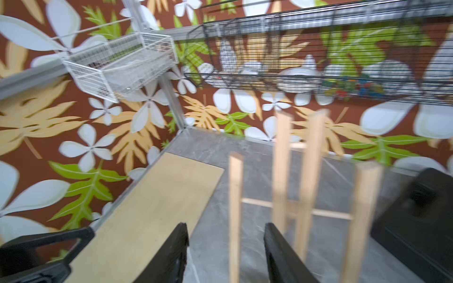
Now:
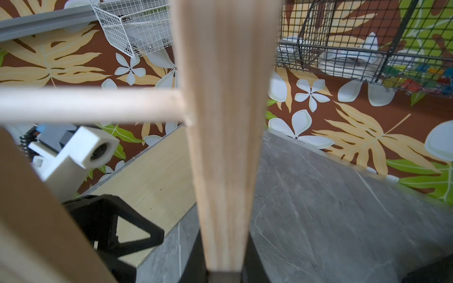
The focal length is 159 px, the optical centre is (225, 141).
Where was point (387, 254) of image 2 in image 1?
hidden
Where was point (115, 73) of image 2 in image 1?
[91, 117]
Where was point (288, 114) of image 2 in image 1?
[260, 122]
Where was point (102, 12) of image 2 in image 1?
[74, 65]
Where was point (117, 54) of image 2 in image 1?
[90, 98]
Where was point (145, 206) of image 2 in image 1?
[149, 240]
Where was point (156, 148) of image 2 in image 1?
[144, 181]
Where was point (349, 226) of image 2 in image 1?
[326, 202]
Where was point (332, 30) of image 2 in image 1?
[280, 55]
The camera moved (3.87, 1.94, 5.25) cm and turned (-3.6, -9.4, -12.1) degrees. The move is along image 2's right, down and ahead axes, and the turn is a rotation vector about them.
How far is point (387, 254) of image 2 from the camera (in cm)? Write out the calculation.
Same point in image 1: hidden, so can't triangulate
Estimated depth ≈ 31.6 cm
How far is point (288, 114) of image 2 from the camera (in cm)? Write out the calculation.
Same point in image 1: (260, 122)
Lens distortion: small
With the camera's turn undone = (260, 122) rotated by (3.6, 9.4, 12.1) degrees = (293, 122)
Shift in y = 122 - 114 = 8 px, too small to triangulate
Estimated depth ≈ 55.0 cm
